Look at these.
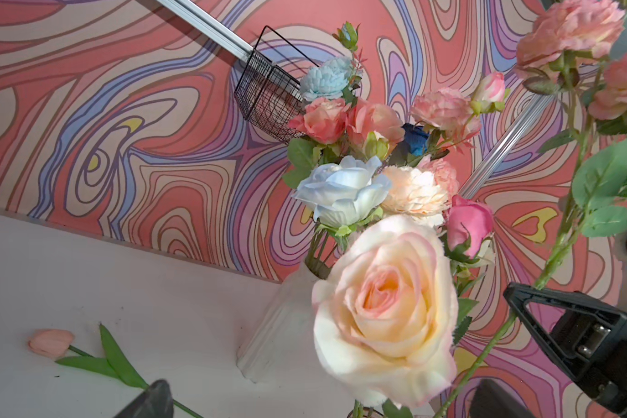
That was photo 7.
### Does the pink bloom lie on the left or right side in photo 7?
Right.

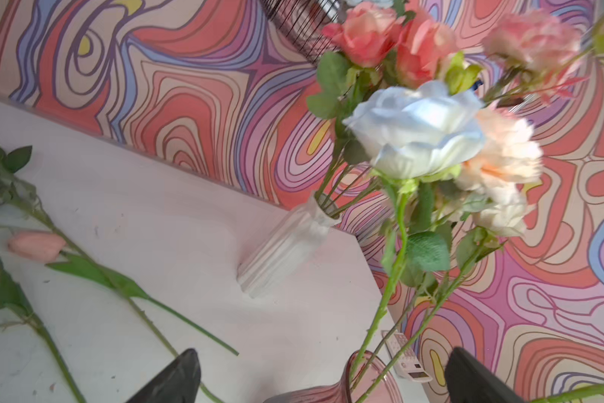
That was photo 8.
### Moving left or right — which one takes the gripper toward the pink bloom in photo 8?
Left.

